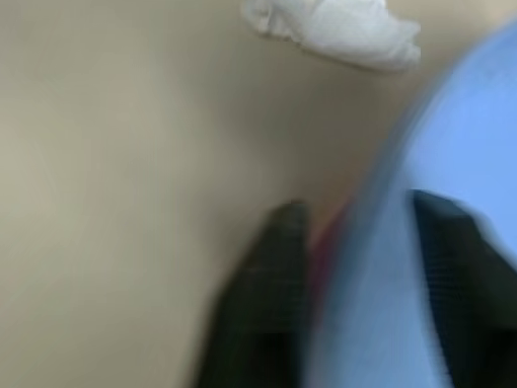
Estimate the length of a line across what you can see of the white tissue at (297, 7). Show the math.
Actual span: about 5.7 cm
Edge pixels: (242, 7), (385, 7)
Span in pixels = 385 - 242 = 143 px
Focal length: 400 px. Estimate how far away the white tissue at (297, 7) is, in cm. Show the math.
Depth = focal length * actual span / span in pixels = 400 * 5.7 / 143 = 15.9 cm
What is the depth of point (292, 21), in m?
0.152
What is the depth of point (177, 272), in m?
0.122
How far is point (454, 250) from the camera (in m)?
0.073
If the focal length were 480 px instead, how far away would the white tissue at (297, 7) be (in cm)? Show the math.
Depth = focal length * actual span / span in pixels = 480 * 5.7 / 143 = 19.1 cm
